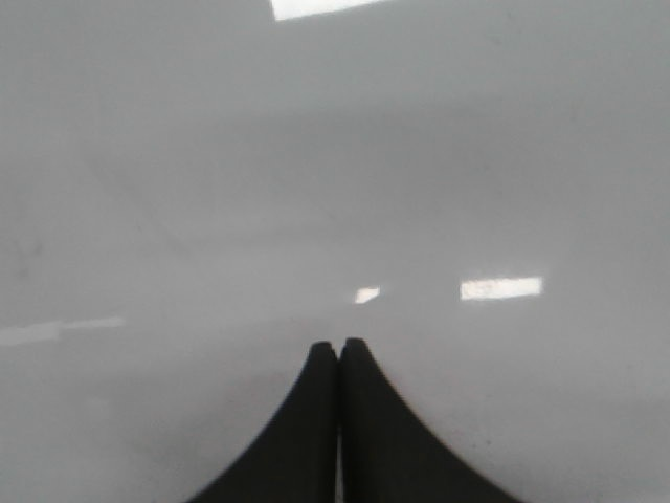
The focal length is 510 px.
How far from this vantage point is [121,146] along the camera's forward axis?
0.526ft

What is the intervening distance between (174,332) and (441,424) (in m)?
0.085

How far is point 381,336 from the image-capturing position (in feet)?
0.495

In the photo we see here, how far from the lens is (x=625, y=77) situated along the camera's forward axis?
14.3 centimetres

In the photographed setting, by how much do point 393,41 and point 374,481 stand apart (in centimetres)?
12.4

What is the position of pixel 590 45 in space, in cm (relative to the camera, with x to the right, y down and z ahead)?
(7.0, -5.4, 14.5)

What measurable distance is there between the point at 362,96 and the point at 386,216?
0.119 ft

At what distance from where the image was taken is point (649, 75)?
143 mm

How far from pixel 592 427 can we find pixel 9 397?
17.7 cm

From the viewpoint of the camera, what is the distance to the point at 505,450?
0.482 feet

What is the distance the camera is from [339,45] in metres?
0.153

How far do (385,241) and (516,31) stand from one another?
7.0 centimetres

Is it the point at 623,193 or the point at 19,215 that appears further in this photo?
the point at 19,215

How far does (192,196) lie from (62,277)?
0.049 metres

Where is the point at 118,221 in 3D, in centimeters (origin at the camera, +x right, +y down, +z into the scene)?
(-6.8, -0.6, 16.0)

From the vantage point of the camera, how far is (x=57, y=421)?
0.534 feet

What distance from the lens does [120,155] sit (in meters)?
0.160

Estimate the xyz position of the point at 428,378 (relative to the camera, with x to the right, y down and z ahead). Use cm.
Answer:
(2.6, 4.0, 14.9)

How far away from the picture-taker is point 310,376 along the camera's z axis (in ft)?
0.312
